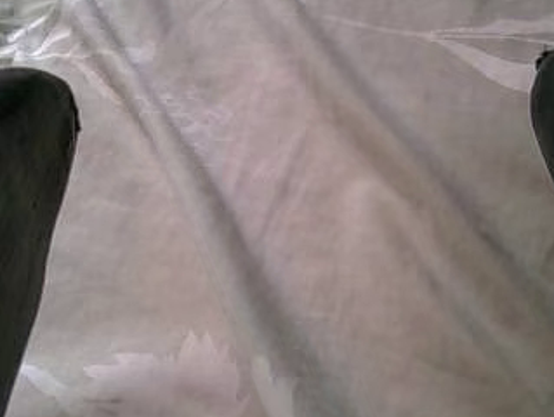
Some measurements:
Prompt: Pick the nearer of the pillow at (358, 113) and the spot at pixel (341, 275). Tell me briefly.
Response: The spot at pixel (341, 275) is in front.

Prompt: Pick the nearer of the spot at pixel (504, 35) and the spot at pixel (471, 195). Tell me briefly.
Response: The spot at pixel (471, 195) is in front.

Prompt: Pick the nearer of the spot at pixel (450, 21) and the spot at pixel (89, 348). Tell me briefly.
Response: The spot at pixel (89, 348) is in front.

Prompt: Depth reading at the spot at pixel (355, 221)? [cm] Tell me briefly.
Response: About 27.9 cm.

